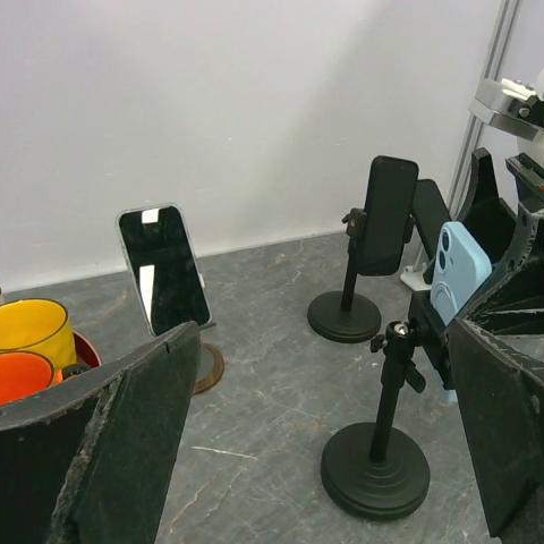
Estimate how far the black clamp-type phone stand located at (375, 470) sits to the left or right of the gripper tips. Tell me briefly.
Roughly 4.9 centimeters to the right.
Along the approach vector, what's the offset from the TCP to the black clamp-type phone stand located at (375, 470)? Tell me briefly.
5.1 centimeters ahead.
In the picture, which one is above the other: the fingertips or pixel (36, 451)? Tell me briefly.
In the picture, the fingertips are above pixel (36, 451).
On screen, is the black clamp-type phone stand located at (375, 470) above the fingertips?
No.
